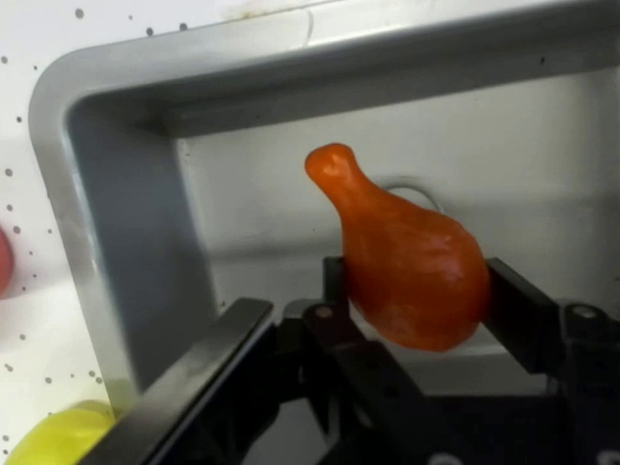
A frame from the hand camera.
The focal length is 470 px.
the depth at the surface at (77, 113)?
0.174 m
Is the surface at (325, 123) less than 0.17 m away from where the picture was taken? Yes or no?
No
Out of the surface at (364, 194) and the surface at (272, 202), which one is the farther away?
The surface at (272, 202)
How much more depth does the surface at (248, 190) have than the surface at (140, 440)?
0.158 m
How far off is the surface at (248, 190) from the surface at (364, 194)?
0.106 m
Please tell me the depth of the surface at (340, 176) as seen from the camera.
0.147 m
distance from the surface at (340, 176) to the surface at (325, 123)?
0.084 m
